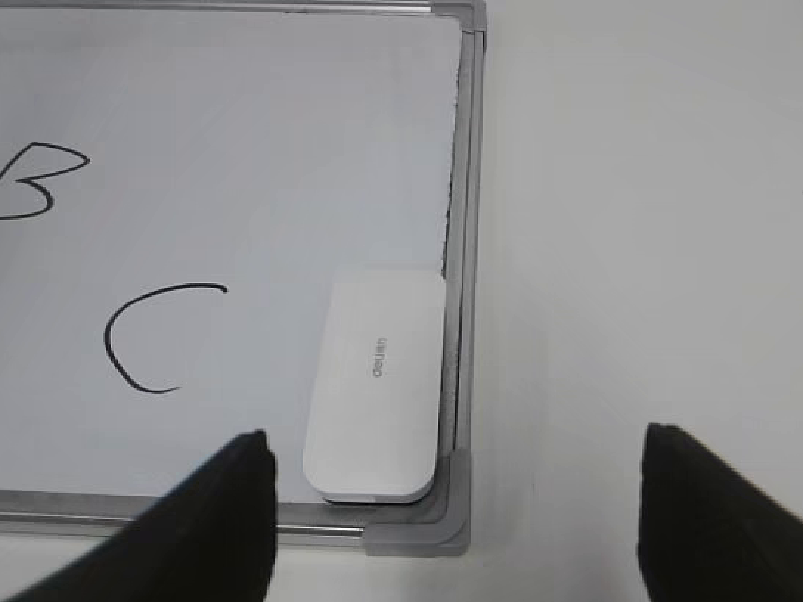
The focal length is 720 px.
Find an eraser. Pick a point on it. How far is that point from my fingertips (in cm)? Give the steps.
Where the fingertips would meet: at (455, 479), depth: about 12.1 cm
Eraser: at (377, 384), depth: about 36.9 cm
Forward = object depth - fingertip depth = 36.9 - 12.1 = 24.8 cm
Right of the fingertips: about -4.2 cm
Down from the fingertips: about 0.4 cm
Distance = sqrt(forward^2 + right^2 + down^2) = sqrt(24.8^2 + (-4.2)^2 + 0.4^2) = 25.2 cm
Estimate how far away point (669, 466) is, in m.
0.11
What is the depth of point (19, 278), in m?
0.42
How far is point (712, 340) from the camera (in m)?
0.40
